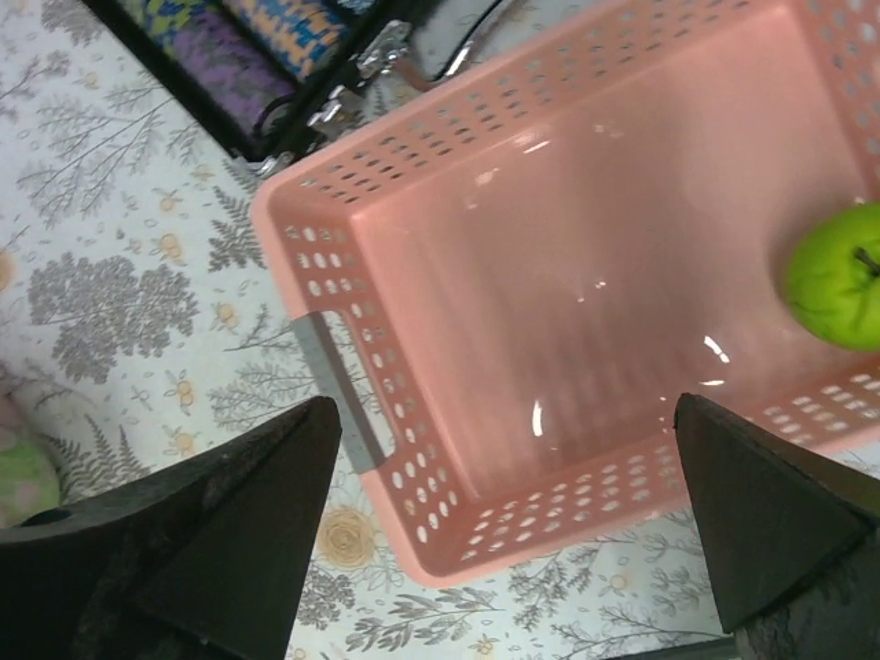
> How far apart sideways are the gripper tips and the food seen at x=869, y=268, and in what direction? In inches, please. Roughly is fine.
right: 6
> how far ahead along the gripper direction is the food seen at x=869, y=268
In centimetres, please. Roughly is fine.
10
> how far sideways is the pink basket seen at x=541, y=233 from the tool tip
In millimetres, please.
right: 19
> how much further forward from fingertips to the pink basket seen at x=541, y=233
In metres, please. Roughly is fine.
0.18
